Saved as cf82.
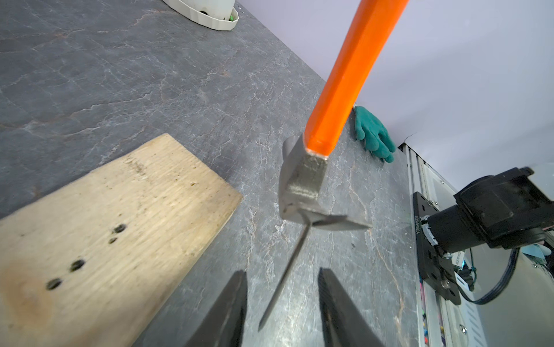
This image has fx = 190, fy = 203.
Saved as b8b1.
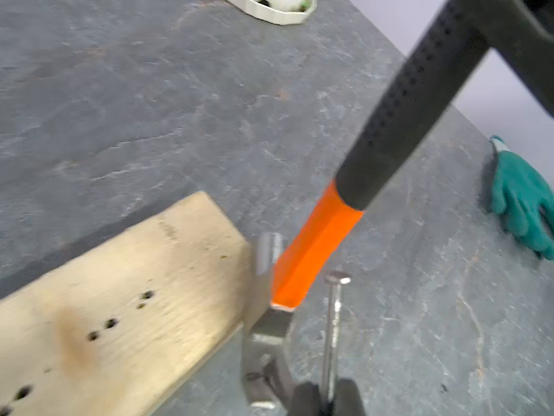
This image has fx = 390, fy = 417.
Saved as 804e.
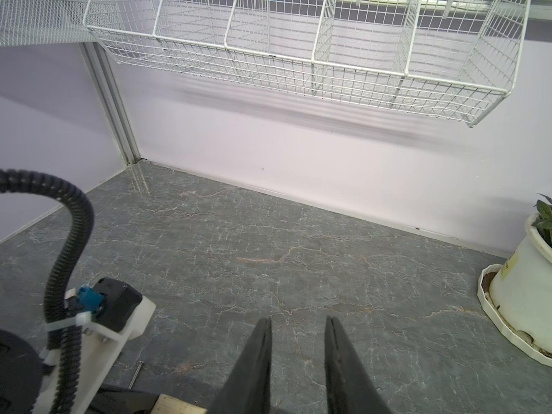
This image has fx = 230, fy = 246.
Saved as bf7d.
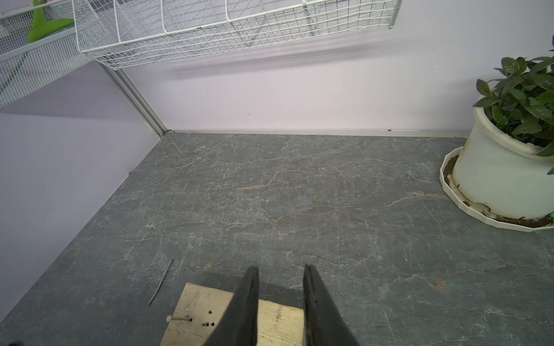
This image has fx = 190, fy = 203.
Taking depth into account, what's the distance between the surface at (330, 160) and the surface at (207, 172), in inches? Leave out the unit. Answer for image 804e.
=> 13.8
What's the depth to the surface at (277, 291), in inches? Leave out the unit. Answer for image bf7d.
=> 12.7
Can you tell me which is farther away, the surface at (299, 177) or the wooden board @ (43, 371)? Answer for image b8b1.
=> surface at (299, 177)
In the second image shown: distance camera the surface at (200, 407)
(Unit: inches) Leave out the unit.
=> 9.2
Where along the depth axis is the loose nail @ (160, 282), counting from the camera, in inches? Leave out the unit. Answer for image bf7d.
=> 14.7
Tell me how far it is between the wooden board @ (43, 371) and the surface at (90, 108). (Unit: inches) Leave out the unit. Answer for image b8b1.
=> 7.8
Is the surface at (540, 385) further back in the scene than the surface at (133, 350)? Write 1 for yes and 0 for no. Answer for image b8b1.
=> 1
